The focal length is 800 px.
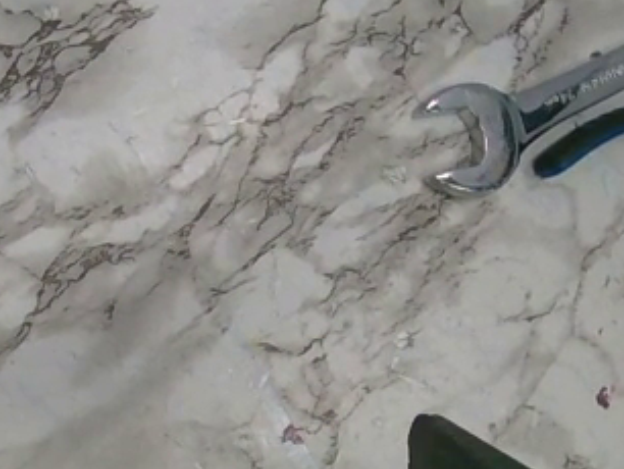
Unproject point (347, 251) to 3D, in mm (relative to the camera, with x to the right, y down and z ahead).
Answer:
(13, 8, 327)

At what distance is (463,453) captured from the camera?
121 mm

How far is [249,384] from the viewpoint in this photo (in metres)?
0.301

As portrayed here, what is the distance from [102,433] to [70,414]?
0.014 m

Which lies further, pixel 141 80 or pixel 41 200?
pixel 141 80

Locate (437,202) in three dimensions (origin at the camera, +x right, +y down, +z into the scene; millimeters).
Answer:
(51, -12, 348)

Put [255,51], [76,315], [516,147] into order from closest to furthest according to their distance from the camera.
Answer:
1. [76,315]
2. [255,51]
3. [516,147]

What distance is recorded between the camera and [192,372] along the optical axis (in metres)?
0.293

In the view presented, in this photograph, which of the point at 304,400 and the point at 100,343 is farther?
the point at 304,400

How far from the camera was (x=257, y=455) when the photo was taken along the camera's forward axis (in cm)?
29.8

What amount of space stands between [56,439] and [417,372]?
148 mm

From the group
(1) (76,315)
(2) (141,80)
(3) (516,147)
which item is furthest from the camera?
(3) (516,147)

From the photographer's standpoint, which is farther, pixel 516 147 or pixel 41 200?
pixel 516 147

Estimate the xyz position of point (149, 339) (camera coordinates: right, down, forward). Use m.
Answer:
(-0.060, 0.038, 0.288)

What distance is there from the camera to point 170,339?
291 millimetres

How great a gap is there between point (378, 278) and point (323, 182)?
0.045m

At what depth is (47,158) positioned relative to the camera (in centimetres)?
28.2

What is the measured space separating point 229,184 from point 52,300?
3.19 inches

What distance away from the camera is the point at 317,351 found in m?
0.315

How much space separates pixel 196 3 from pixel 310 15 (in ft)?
0.156

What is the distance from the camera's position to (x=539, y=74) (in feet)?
1.241

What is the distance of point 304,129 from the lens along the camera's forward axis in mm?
326

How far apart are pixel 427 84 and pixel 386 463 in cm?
15.8
